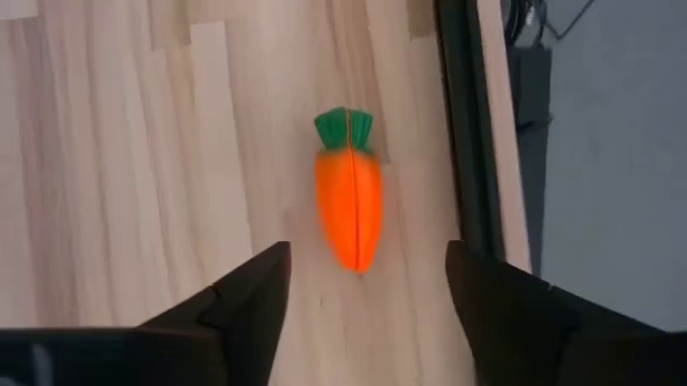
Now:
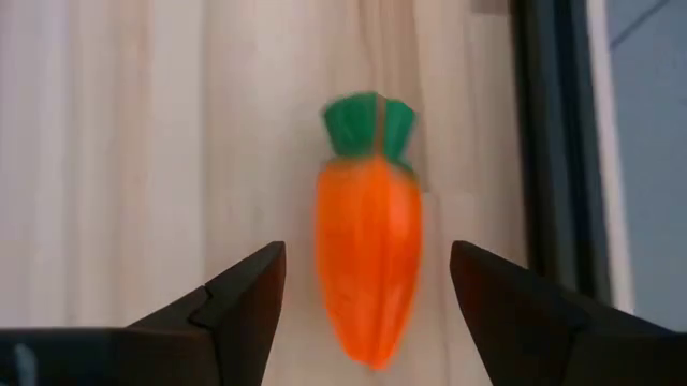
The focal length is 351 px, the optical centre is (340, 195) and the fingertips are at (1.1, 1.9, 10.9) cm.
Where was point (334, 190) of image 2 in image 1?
[325, 170]
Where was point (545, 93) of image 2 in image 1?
[458, 96]
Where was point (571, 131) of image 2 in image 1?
[475, 121]
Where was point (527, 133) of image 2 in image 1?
[450, 122]
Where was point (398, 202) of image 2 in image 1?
[364, 175]
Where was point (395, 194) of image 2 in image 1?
[362, 172]
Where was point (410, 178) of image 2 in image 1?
[372, 159]
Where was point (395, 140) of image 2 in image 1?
[360, 137]
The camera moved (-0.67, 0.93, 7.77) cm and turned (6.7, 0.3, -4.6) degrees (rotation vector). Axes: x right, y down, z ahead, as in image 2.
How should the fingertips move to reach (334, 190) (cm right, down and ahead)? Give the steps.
In image 1: (325, 170)
Lens distortion: small
Without the rotation = (325, 170) rotated by (-6.7, -0.3, 4.6) degrees = (324, 210)
Shift in y = 210 − 190 = 20 px
Pixels from centre = 210 − 195 = 15 px
Depth = (focal length × move down − pixels from centre × move ahead) ÷ shift = (351 × 0.93 − 15 × 7.77) ÷ 20 = (326.43 − 116.55) ÷ 20 = 209.88 ÷ 20 = 10.5 cm
Right of the camera = (x − centre x) × depth ÷ focal length = (334 − 340) × 10.5 ÷ 351 = -0.2 cm
Down from the camera = (y − centre y) × depth ÷ focal length = (190 − 195) × 10.5 ÷ 351 = -0.1 cm
Offset = (right, down, depth) − fingertips = (-0.2, -0.1, 10.5) − (1.1, 1.9, 10.9) = (-1.3, -2.0, -0.4) cm
Between the fingers? no
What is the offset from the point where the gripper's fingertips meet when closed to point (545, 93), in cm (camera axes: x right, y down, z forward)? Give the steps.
In image 1: (458, 96)
Lens distortion: small
Without the rotation = (458, 96) rotated by (-6.7, -0.3, 4.6) degrees = (459, 149)
Shift in x = 459 − 545 = -86 px
Pixels from centre = 459 − 340 = 119 px
Depth = (focal length × move right − pixels from centre × move ahead) ÷ shift = (351 × (-0.67) − 119 × 7.77) ÷ (-86) = (-235.17 − 924.63) ÷ (-86) = -1159.8 ÷ (-86) = 13.5 cm
Right of the camera = (x − centre x) × depth ÷ focal length = (545 − 340) × 13.5 ÷ 351 = 7.9 cm
Down from the camera = (y − centre y) × depth ÷ focal length = (93 − 195) × 13.5 ÷ 351 = -3.9 cm
Offset = (right, down, depth) − fingertips = (7.9, -3.9, 13.5) − (1.1, 1.9, 10.9) = (6.8, -5.8, 2.6) cm
Between the fingers? no
